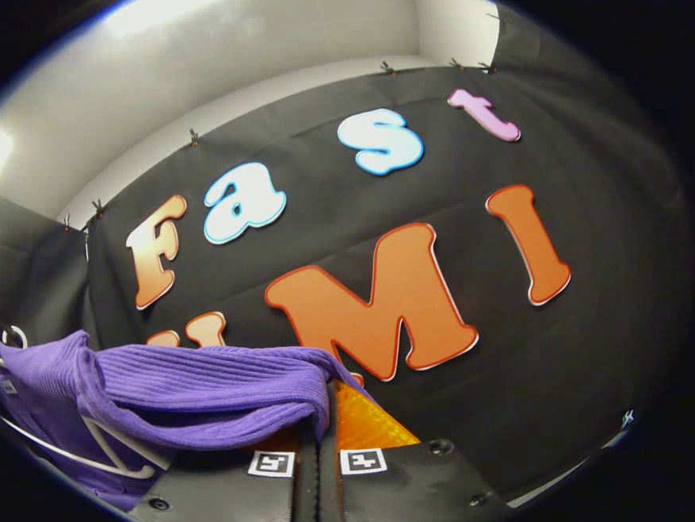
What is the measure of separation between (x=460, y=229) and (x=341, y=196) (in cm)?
23.9

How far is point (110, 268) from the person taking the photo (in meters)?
0.477

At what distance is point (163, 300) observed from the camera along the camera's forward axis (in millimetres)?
452

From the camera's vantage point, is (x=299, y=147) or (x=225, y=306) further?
(x=299, y=147)

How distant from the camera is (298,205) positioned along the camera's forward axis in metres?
0.488

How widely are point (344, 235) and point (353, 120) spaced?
35.1cm

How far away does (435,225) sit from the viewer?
44.3cm

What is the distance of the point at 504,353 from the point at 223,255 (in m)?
0.590

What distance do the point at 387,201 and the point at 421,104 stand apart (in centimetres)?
37.8

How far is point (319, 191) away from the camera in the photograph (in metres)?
0.493

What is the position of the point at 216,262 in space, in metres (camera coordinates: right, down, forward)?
(-0.267, 0.003, 0.470)

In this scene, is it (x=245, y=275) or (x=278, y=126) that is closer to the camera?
(x=245, y=275)

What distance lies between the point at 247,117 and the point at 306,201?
1.295 ft

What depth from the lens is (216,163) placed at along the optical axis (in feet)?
1.796

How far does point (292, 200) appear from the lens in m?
0.493

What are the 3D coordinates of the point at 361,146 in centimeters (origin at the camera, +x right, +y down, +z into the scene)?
(3.9, -29.1, 51.6)

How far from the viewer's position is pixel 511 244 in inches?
16.49

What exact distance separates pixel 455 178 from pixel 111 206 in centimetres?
98.5

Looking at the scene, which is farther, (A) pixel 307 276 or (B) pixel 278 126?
(B) pixel 278 126

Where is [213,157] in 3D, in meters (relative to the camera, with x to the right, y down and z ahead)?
(-0.345, -0.321, 0.555)

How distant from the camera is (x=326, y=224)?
0.469m
